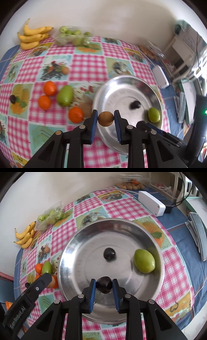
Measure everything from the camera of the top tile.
the point at <67, 131> z distance from camera: 6.2 in
farther from lens, the point at <139, 52> or the green fruit at pixel <65, 95>: The point at <139, 52>
the steel bowl at pixel <116, 82> vs the small round brown fruit at pixel <105, 118> nearer: The small round brown fruit
the checked tablecloth at pixel <88, 67> z distance from camera: 10.1 in
depth at the point at <63, 85>: 8.1 in
lens-to-point at <57, 45> distance: 10.8 in
nearer to lens (the point at <70, 108> / the point at <131, 63>): The point at <70, 108>
camera depth of the point at <123, 105>: 9.0 in
